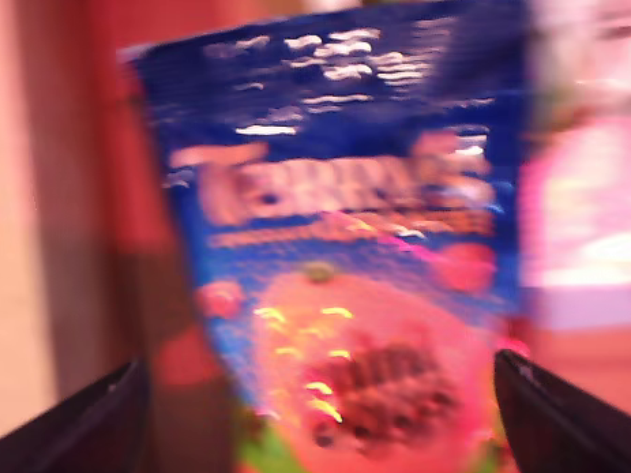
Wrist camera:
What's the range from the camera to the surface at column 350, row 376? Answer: roughly 0.173 m
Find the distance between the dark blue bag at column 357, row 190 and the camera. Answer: roughly 0.174 m
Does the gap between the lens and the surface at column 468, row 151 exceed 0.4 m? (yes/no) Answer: no
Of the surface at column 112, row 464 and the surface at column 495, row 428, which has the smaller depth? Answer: the surface at column 112, row 464
